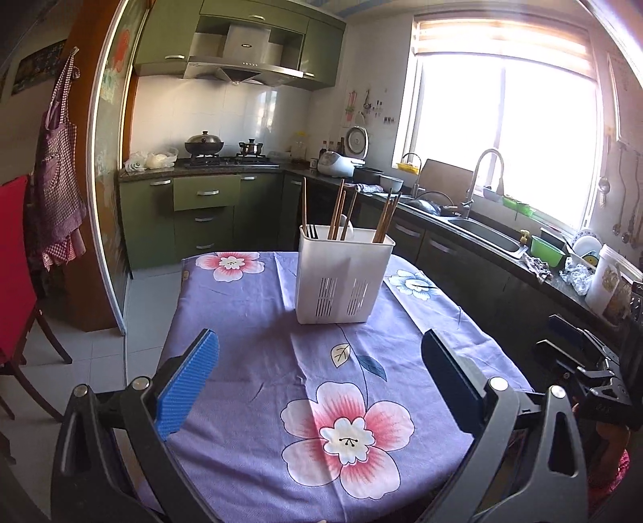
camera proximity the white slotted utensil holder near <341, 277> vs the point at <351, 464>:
The point at <351, 464>.
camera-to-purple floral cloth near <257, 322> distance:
40 cm.
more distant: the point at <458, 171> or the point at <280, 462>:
The point at <458, 171>.
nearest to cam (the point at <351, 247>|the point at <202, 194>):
The point at <351, 247>.
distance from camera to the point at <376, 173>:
145 cm.
